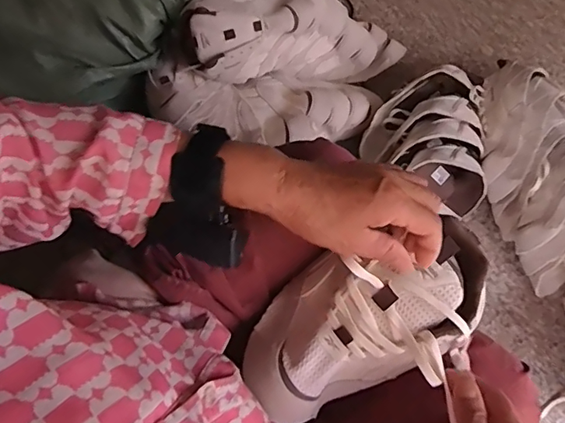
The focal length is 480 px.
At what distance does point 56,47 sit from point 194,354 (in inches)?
21.95

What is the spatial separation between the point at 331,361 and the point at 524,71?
2.104ft

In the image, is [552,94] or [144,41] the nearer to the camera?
[144,41]

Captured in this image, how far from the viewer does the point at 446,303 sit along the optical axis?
402 millimetres

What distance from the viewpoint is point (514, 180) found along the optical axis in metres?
0.798

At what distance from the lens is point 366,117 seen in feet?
2.769

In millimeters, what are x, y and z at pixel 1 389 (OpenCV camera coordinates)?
(-134, 84, 237)

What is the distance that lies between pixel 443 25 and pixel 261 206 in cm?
81.9

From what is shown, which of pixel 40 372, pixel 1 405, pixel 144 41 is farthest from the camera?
pixel 144 41

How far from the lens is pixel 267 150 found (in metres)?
0.335

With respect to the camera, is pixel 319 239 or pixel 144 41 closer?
pixel 319 239

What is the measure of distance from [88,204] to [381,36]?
764 millimetres

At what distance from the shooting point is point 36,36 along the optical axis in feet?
2.246

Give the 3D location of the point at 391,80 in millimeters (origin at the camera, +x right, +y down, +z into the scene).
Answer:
(225, -270, 956)

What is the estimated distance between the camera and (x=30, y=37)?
2.243 feet

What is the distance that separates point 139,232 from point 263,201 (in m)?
0.108

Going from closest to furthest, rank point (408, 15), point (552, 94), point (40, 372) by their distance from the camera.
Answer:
point (40, 372) → point (552, 94) → point (408, 15)

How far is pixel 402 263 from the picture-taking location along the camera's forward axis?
1.202 ft

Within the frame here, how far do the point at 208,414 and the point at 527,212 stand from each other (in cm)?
65.2

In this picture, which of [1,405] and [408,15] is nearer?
[1,405]

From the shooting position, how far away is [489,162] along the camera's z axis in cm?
81.8

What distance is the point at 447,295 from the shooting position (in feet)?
1.322

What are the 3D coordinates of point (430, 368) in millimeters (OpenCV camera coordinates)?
(119, 125, 398)
